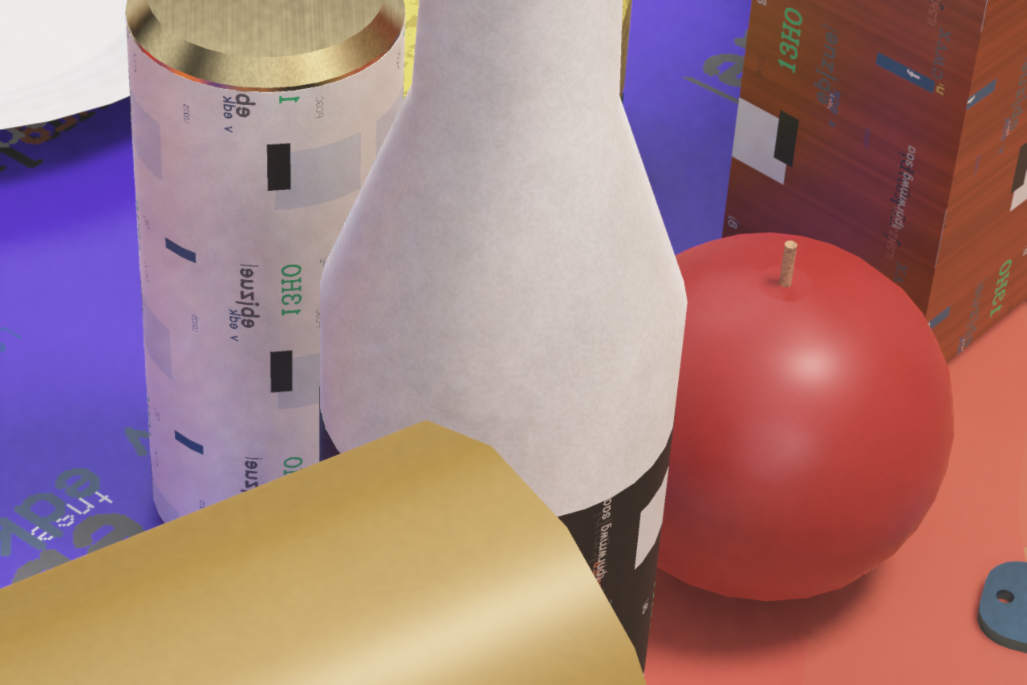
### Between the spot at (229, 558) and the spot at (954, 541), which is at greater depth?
spot at (954, 541)

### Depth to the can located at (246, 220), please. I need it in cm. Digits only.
50.3

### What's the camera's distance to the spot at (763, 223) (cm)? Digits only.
63.2

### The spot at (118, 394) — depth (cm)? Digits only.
61.2

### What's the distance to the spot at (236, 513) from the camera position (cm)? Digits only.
22.4

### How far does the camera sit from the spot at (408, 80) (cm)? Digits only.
64.2

